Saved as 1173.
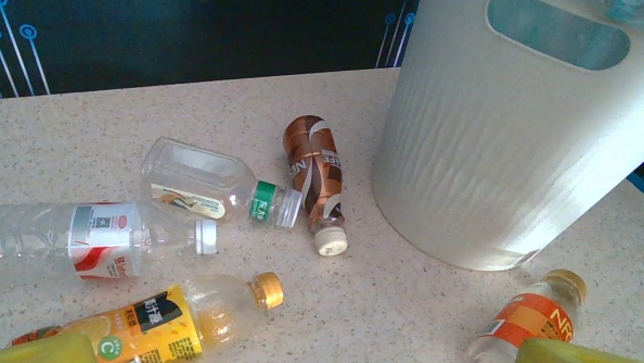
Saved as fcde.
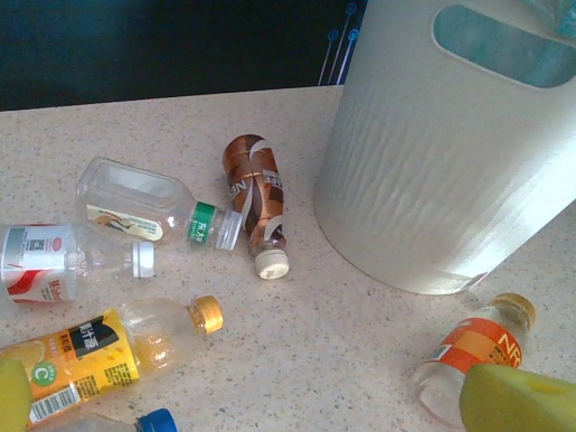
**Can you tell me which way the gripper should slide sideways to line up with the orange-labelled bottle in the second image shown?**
right

